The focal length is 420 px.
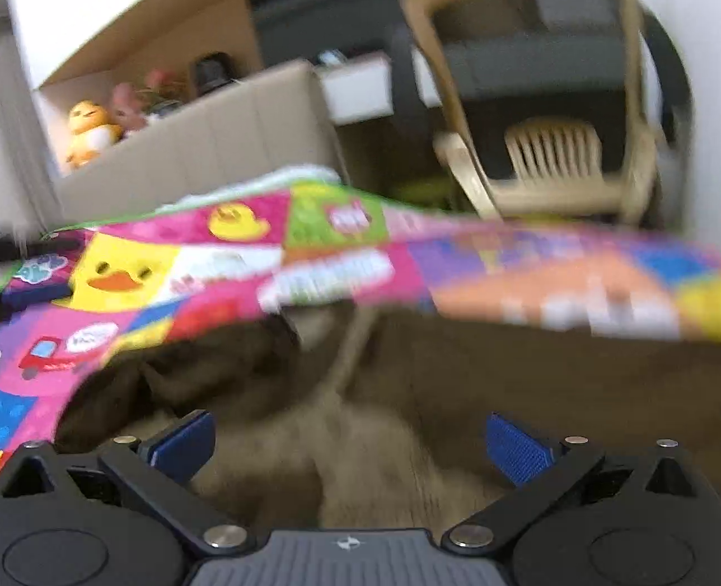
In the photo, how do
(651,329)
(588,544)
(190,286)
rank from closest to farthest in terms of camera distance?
(588,544), (651,329), (190,286)

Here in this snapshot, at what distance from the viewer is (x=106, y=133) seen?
167.0cm

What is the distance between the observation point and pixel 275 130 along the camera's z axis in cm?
120.1

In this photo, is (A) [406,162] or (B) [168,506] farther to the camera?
(A) [406,162]

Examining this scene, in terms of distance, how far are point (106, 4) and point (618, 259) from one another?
1.894m

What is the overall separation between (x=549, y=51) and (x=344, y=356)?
73.1cm

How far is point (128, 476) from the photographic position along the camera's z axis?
0.213 feet

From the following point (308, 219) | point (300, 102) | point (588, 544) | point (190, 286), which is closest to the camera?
point (588, 544)

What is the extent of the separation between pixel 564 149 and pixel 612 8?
1.039ft

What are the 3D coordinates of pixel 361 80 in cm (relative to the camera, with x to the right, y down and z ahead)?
(0.5, -63.2, 111.6)

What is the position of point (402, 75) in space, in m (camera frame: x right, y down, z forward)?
(0.084, -0.432, 0.738)

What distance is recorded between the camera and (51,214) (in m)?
2.072

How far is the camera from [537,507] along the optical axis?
58 mm

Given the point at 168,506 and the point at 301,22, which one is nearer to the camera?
the point at 168,506

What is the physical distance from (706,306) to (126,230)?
0.882 metres

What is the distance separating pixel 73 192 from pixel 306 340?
1886mm

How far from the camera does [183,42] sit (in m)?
1.586

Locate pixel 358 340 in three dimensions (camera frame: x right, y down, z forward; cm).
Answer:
(-0.1, 3.0, 26.8)

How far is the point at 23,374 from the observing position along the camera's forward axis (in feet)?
1.395

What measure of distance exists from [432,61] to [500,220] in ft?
1.155

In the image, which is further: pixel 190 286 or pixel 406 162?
pixel 406 162

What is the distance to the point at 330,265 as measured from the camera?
0.460 meters

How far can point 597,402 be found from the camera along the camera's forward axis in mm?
182
